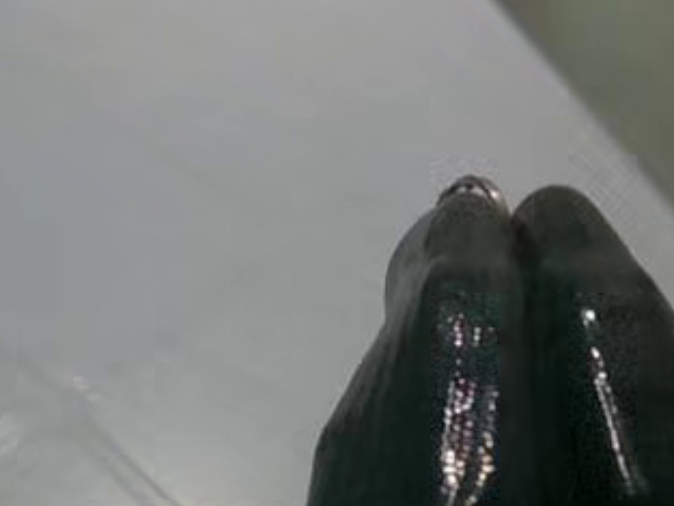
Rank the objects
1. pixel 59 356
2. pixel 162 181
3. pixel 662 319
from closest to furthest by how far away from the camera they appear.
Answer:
1. pixel 662 319
2. pixel 59 356
3. pixel 162 181

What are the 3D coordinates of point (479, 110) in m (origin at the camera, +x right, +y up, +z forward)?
(0.071, 0.071, 0.430)

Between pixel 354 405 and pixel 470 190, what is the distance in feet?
0.148

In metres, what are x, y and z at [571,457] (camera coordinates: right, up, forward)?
(0.017, -0.015, 0.064)

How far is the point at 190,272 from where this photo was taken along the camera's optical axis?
28.8 centimetres

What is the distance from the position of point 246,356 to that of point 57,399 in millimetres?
51

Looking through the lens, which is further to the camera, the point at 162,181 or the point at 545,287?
the point at 162,181

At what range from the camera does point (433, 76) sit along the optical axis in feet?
1.535

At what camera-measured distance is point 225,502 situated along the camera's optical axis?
215 mm

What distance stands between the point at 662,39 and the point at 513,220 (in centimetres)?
79.2

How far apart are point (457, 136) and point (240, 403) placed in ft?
0.653

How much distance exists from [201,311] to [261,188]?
0.262 feet

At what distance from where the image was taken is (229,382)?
0.249 meters

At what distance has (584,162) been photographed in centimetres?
39.4

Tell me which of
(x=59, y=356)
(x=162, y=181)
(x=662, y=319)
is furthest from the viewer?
(x=162, y=181)

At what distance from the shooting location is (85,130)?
0.370m

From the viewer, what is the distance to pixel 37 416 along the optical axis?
0.752 ft

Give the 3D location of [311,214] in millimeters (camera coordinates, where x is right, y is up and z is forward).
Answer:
(-9, 15, 326)

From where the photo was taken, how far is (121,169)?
34.0 cm

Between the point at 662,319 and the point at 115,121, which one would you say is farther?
the point at 115,121

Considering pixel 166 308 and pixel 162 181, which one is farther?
pixel 162 181

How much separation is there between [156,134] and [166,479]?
186mm

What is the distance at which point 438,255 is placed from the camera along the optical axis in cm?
7.9
